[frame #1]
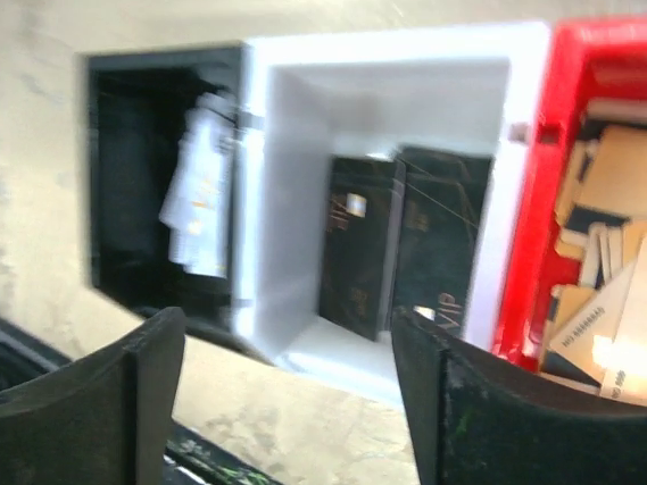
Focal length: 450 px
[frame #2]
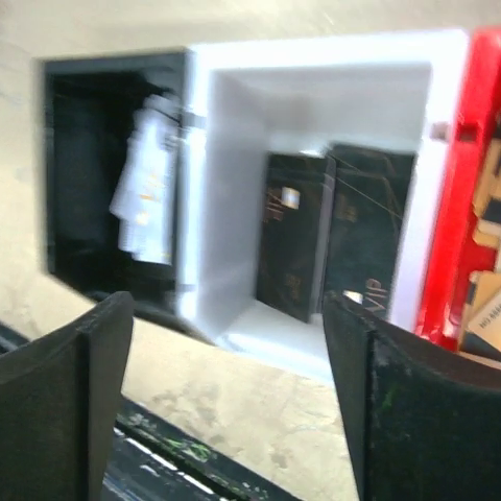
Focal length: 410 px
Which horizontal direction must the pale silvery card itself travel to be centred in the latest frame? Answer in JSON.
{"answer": "right"}
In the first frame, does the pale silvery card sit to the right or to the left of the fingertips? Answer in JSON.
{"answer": "left"}
